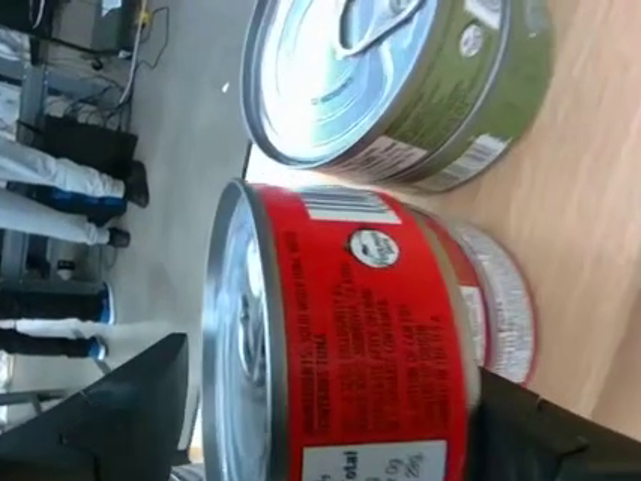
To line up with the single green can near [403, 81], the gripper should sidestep right.
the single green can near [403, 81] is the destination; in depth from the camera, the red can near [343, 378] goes farther
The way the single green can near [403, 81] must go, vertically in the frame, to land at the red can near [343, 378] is down.
